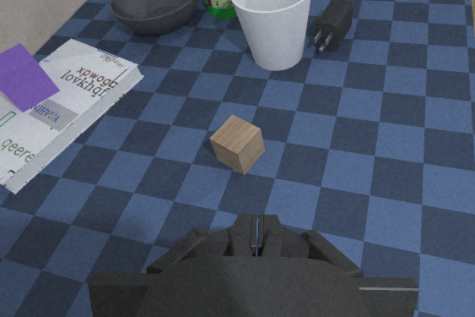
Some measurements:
Still short of the plug after the jaws advance 40 cm straight ahead?
A. No
B. Yes
A
In the tool frame, where vertically is the cube seen at x=24, y=79 compared with the gripper's line of pointing?
A. up by 4 cm
B. down by 4 cm
A
How long is a straight line from the fingertips to the cube seen at x=238, y=144?
A. 4 cm
B. 14 cm
C. 7 cm
B
Do we move right or left to line up with the cup?
A. left
B. right
B
What's the image-vertical offset of the bowl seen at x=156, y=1 from the gripper's line in the wrist camera?
A. up by 13 cm
B. down by 13 cm
A
The book, left of the hand or right of it?
A. left
B. right
A
